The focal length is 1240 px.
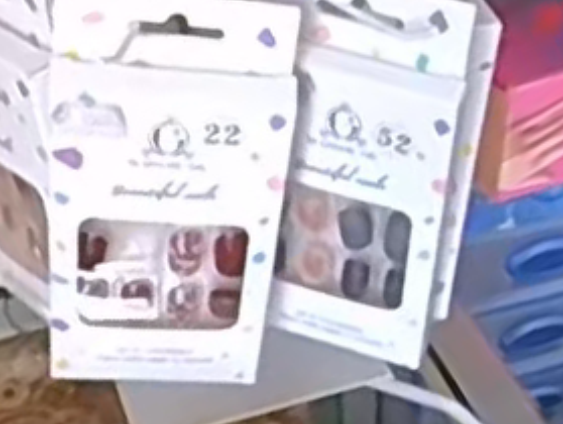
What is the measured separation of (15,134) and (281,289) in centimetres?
10.5

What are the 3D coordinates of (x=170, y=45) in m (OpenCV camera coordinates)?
(-0.031, -0.046, 0.354)

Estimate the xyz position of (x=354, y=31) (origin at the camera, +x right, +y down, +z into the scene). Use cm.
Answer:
(2.2, -5.4, 37.2)

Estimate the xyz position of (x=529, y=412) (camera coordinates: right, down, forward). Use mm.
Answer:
(106, 86, 522)

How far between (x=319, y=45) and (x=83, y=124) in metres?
0.07

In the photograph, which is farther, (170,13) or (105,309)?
(105,309)

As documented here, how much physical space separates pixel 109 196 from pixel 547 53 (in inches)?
11.82

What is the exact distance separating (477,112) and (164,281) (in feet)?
0.39

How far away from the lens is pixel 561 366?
746 millimetres

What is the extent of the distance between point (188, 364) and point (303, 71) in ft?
0.37

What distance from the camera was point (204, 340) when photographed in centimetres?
41.8

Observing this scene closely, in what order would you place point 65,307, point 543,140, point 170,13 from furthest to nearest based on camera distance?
point 543,140 → point 65,307 → point 170,13

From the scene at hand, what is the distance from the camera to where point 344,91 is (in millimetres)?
374

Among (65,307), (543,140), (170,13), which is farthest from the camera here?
(543,140)

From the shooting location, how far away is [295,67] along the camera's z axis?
0.37 meters

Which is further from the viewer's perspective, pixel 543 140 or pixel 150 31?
pixel 543 140

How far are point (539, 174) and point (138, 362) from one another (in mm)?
272

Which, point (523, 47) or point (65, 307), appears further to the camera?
point (523, 47)

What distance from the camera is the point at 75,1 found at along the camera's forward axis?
35.5 cm

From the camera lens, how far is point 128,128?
0.36 metres

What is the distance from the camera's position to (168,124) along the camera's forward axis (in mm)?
359

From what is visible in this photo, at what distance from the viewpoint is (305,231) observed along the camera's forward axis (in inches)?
16.68

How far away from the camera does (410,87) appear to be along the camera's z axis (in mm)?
367
